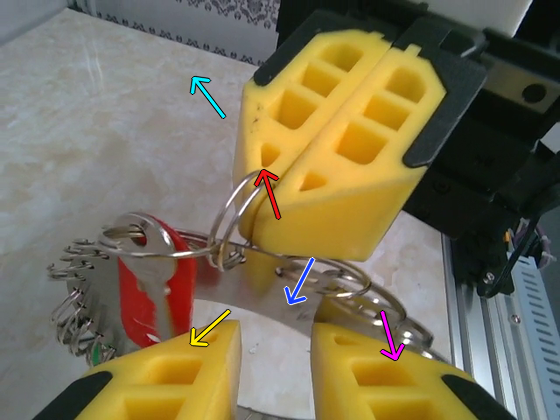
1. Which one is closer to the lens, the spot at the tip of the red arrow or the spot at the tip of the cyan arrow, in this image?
The nearer one is the spot at the tip of the red arrow.
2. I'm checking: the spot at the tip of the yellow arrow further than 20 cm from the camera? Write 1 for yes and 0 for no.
0
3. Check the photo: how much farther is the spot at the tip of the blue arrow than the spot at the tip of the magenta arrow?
My estimate is 2.4 cm.
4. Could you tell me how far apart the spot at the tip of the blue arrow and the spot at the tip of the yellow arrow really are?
Approximately 2.9 cm.
